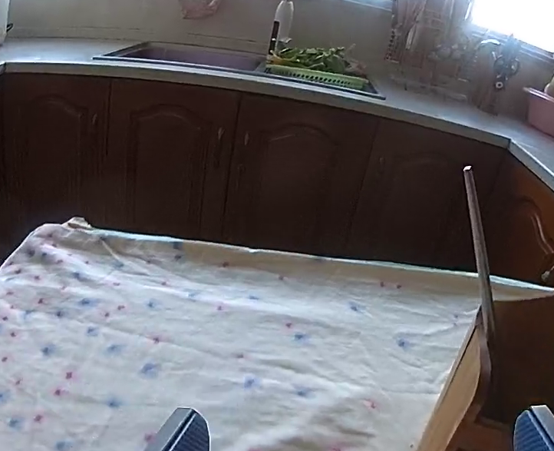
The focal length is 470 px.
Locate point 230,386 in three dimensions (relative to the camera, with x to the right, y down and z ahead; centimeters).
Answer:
(-3.7, 11.7, 33.6)

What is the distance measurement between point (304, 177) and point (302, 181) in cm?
1.4

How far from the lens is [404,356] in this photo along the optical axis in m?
0.390

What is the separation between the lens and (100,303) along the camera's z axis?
397mm

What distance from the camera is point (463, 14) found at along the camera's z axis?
136.7 cm

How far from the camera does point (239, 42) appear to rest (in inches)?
62.98

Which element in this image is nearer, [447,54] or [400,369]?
[400,369]

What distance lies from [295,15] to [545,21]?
1.039 meters

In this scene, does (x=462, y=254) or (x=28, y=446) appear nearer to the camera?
(x=28, y=446)

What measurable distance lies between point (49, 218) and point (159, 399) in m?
1.206

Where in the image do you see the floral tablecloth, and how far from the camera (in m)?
(225,365), 0.355 m

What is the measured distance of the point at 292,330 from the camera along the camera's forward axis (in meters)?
0.403

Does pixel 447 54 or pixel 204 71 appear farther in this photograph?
pixel 447 54

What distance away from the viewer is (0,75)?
112.8 centimetres

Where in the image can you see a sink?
(234, 59)

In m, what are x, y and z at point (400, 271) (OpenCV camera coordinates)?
(0.131, 0.048, 0.493)

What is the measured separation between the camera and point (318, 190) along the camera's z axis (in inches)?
49.94

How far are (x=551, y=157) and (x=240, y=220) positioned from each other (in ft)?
2.803

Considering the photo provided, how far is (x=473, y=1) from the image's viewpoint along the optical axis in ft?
4.571
